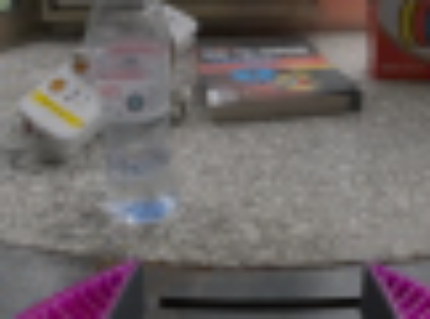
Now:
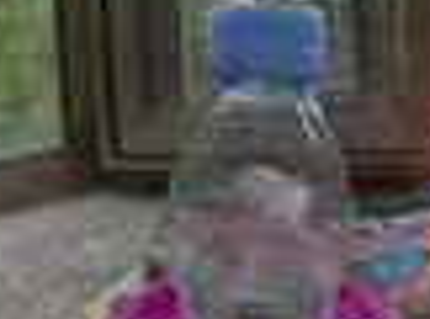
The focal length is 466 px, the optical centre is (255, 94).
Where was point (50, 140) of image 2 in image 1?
[0, 3]
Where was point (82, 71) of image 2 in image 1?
out of view
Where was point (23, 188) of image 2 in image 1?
out of view
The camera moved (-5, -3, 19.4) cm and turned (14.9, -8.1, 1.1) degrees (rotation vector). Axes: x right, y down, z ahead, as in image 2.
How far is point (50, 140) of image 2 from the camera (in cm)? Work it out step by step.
Match in image 1: (0, 3)
Lens distortion: too large to triangulate
Depth by eye ≈ 81.1 cm
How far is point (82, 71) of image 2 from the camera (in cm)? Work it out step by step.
Match in image 1: out of view, so can't triangulate
Depth by eye ≈ 83.4 cm
